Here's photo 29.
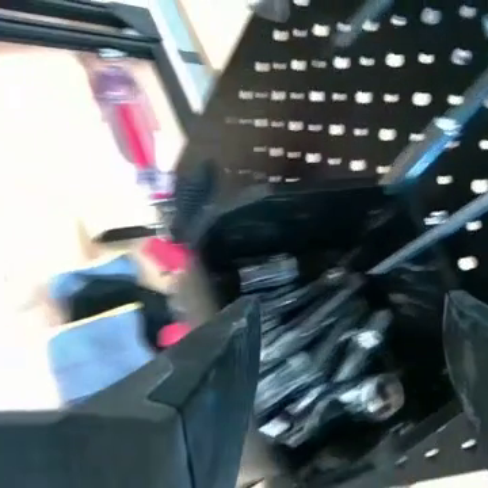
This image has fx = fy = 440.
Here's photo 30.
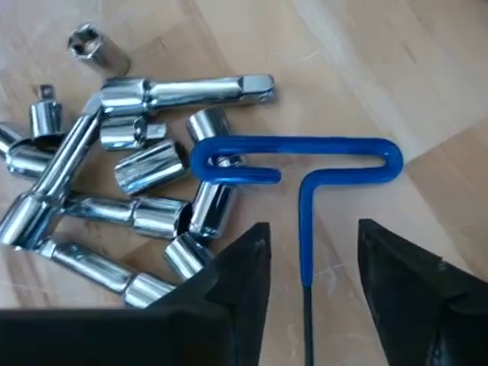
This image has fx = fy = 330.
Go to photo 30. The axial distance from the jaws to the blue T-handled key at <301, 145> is 2.1 cm.
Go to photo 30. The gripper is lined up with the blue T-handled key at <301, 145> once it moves 0.3 cm left and 2.6 cm up.
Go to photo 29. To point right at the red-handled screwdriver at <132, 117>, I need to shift 11.4 cm left and 3.5 cm up.
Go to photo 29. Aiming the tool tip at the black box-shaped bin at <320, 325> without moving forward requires 0.4 cm left and 4.5 cm down.
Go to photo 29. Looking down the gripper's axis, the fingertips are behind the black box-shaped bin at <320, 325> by 7.2 cm.
